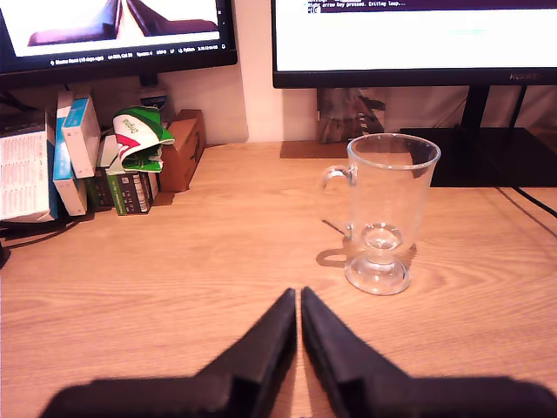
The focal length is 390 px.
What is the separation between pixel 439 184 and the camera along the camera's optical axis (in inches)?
18.43

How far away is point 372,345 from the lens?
271 millimetres

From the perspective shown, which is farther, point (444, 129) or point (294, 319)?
point (444, 129)

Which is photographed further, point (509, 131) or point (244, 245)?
point (509, 131)

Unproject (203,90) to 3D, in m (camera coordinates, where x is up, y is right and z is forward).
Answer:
(0.182, -0.122, 0.563)

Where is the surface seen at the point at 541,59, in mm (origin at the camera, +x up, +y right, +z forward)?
(171, 275, 428)

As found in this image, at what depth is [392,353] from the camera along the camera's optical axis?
0.869 feet

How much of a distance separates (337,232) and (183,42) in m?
0.299

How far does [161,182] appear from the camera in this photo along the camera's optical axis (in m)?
0.459

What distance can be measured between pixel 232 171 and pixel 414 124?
0.300m

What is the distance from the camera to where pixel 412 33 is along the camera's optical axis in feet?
1.389

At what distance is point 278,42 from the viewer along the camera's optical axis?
0.432 meters

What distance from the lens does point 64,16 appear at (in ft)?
1.356

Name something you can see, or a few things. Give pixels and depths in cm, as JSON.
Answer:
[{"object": "cup", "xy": [388, 209], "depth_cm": 27.0}]

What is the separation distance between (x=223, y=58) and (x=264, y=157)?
0.137 metres

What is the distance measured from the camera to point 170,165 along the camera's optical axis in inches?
17.54

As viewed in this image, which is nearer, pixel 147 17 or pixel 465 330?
pixel 465 330

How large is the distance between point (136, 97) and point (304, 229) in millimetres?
344
